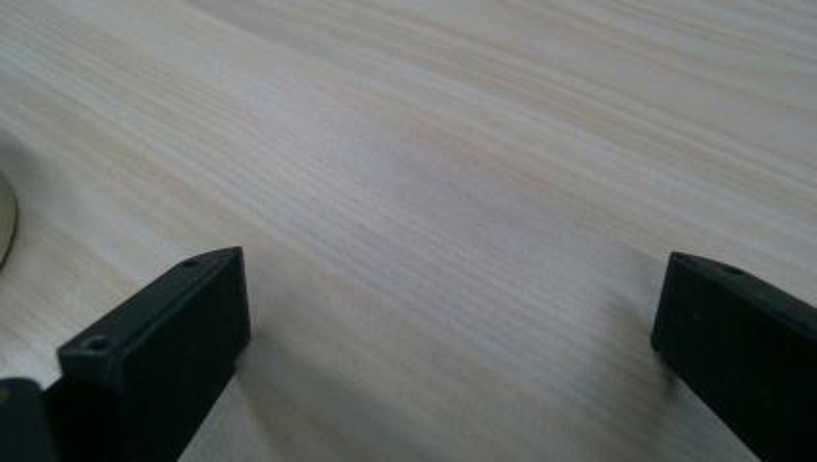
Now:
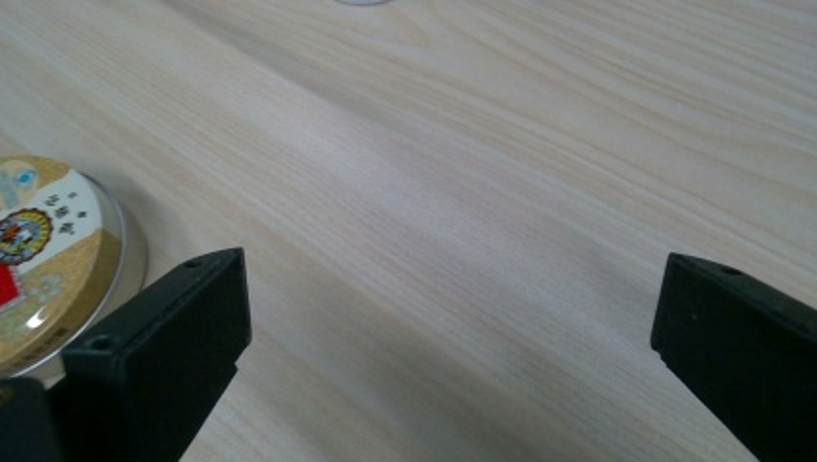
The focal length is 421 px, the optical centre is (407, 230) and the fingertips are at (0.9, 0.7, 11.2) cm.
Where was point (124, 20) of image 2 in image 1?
out of view
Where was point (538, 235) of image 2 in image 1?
[530, 179]
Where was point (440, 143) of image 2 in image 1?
[404, 81]
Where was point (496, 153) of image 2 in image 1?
[471, 89]
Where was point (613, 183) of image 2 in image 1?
[615, 118]
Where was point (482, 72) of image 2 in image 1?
[451, 6]
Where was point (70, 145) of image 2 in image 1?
out of view
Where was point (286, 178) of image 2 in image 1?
[211, 124]
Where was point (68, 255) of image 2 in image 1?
out of view
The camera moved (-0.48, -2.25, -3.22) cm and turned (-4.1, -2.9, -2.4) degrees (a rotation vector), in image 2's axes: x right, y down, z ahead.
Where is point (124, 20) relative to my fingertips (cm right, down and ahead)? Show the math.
Same point in image 1: out of view, so can't triangulate
Estimated depth: about 18.8 cm
Right of the camera: about -12.8 cm
Down from the camera: about -9.5 cm
Offset = (right, down, depth) - fingertips = (-12.8, -9.5, 18.8) - (0.9, 0.7, 11.2) = (-13.7, -10.2, 7.6) cm
Would closing now pinch that exact spot? no
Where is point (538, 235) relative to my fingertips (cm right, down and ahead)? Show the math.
Same point in image 1: (530, 179)
Lens distortion: small
Corrected for the turn = (530, 179) rotated by (4.1, 2.9, 2.4) degrees = (558, 153)
Shift in y = 153 - 235 = -82 px
Pixels from centre = 153 - 230 = -77 px
Depth = (focal length * move down - pixels from centre * move ahead) / shift = (421 * (-2.25) - (-77) * (-3.22)) / (-82) = (-947.25 - 247.94) / (-82) = -1195.19 / (-82) = 14.6 cm
Right of the camera = (x - centre x) * depth / focal length = (538 - 407) * 14.6 / 421 = 4.5 cm
Down from the camera = (y - centre y) * depth / focal length = (235 - 230) * 14.6 / 421 = 0.2 cm
Offset = (right, down, depth) - fingertips = (4.5, 0.2, 14.6) - (0.9, 0.7, 11.2) = (3.6, -0.5, 3.4) cm
Would closing now pinch that exact spot? no
